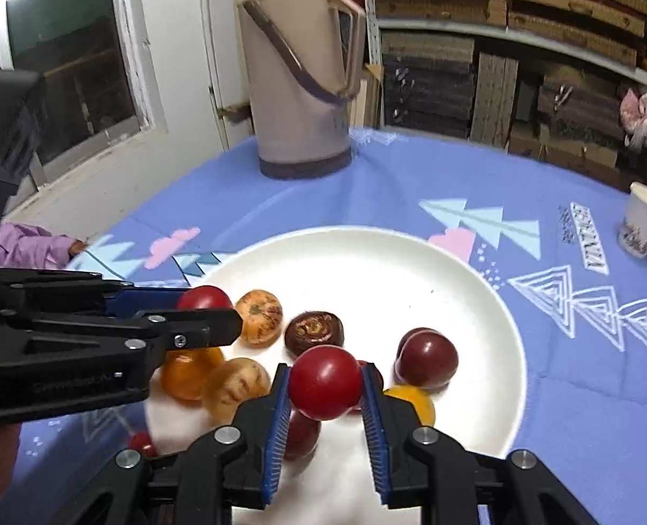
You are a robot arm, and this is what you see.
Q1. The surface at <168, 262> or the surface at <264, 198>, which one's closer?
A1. surface at <168, 262>

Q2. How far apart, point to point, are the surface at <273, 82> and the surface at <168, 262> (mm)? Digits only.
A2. 286

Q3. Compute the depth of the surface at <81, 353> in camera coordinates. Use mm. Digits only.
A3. 69

